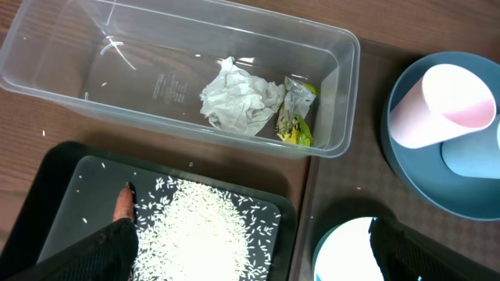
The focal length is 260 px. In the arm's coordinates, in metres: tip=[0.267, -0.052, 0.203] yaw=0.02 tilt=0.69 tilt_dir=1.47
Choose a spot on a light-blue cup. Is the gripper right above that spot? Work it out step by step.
Light-blue cup: pixel (471, 151)
Going straight down, the gripper lands at: (232, 209)
Error right in the picture ~ 0.264 m
Error up in the picture ~ 0.065 m
Picture right, in the arm's axes = (cos(yaw), sin(yaw)) = (cos(0.02), sin(0.02)) = (1.000, 0.020)
Picture up, in the arm's axes = (-sin(yaw), cos(yaw)) = (-0.020, 1.000)
Move = error right * picture right + error up * picture up = 0.264 * (1.000, 0.020) + 0.065 * (-0.020, 1.000) = (0.263, 0.070) m
New position = tip + move = (0.267, -0.052) + (0.263, 0.070) = (0.530, 0.018) m
Length of the move = sqrt(0.263**2 + 0.070**2) = 0.272 m
Lined up (within 0.02 m)? 0.272 >= 0.02, so no
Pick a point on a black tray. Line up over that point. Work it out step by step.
Black tray: pixel (68, 161)
Going straight down, the gripper lands at: (232, 209)
Error right in the picture ~ -0.187 m
Error up in the picture ~ 0.052 m
Picture right, in the arm's axes = (cos(yaw), sin(yaw)) = (cos(0.02), sin(0.02)) = (1.000, 0.020)
Picture up, in the arm's axes = (-sin(yaw), cos(yaw)) = (-0.020, 1.000)
Move = error right * picture right + error up * picture up = -0.187 * (1.000, 0.020) + 0.052 * (-0.020, 1.000) = (-0.188, 0.048) m
New position = tip + move = (0.267, -0.052) + (-0.188, 0.048) = (0.079, -0.004) m
Length of the move = sqrt((-0.188)**2 + 0.048**2) = 0.194 m
Lined up already (within 0.02 m)? 0.194 >= 0.02, so no
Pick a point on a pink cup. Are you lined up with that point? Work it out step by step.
Pink cup: pixel (448, 87)
Going straight down, the gripper lands at: (232, 209)
Error right in the picture ~ 0.224 m
Error up in the picture ~ 0.130 m
Picture right, in the arm's axes = (cos(yaw), sin(yaw)) = (cos(0.02), sin(0.02)) = (1.000, 0.020)
Picture up, in the arm's axes = (-sin(yaw), cos(yaw)) = (-0.020, 1.000)
Move = error right * picture right + error up * picture up = 0.224 * (1.000, 0.020) + 0.130 * (-0.020, 1.000) = (0.221, 0.134) m
New position = tip + move = (0.267, -0.052) + (0.221, 0.134) = (0.488, 0.082) m
Length of the move = sqrt(0.221**2 + 0.134**2) = 0.258 m
Lined up (within 0.02 m)? 0.258 >= 0.02, so no
